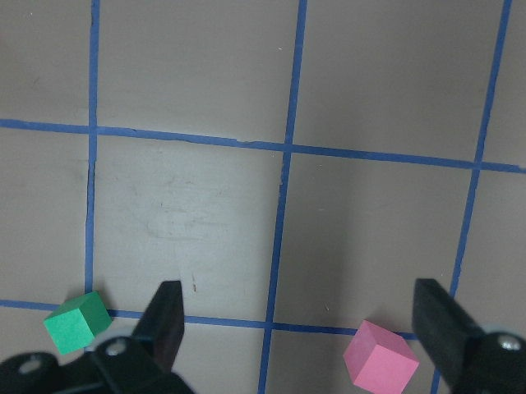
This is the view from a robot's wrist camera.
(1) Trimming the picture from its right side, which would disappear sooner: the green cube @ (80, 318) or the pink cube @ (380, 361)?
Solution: the pink cube
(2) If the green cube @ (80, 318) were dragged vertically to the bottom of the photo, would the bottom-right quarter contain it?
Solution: no
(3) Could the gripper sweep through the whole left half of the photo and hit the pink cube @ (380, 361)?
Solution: no
